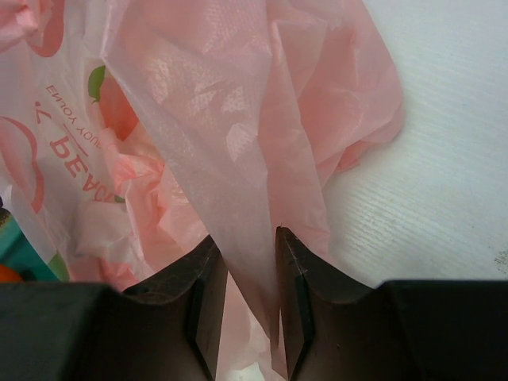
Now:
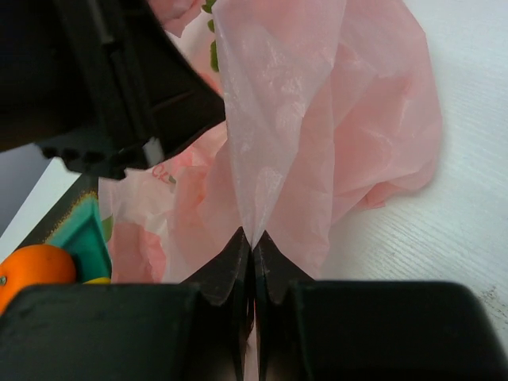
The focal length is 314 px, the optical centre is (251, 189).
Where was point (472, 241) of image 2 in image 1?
[482, 197]
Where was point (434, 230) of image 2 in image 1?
[438, 189]
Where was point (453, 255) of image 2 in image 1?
[462, 216]
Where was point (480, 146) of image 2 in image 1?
[480, 90]
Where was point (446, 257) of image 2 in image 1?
[454, 218]
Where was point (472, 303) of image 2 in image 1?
on the gripper
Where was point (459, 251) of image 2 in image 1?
[468, 209]
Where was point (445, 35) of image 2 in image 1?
out of view
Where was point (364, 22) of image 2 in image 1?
out of view
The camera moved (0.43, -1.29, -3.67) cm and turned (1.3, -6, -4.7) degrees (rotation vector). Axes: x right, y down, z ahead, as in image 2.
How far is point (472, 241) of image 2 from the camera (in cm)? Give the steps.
Match in image 1: (482, 197)
Lens distortion: small
Corrected for the turn = (482, 197) rotated by (-1.3, 6, 4.7) degrees = (536, 227)
Disparity in x = 536 - 472 = 64 px
Pixels from centre = 536 - 251 = 285 px
Depth = (focal length * move right - pixels from centre * move ahead) / disparity = (314 * 0.43 - 285 * (-3.67)) / 64 = (135.02 - (-1045.95)) / 64 = 1180.97 / 64 = 18.5 cm
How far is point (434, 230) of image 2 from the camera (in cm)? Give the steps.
Match in image 1: (438, 189)
Lens distortion: small
Corrected for the turn = (438, 189) rotated by (-1.3, 6, 4.7) degrees = (485, 214)
Disparity in x = 485 - 434 = 51 px
Pixels from centre = 485 - 251 = 234 px
Depth = (focal length * move right - pixels from centre * move ahead) / disparity = (314 * 0.43 - 234 * (-3.67)) / 51 = (135.02 - (-858.78)) / 51 = 993.8 / 51 = 19.5 cm
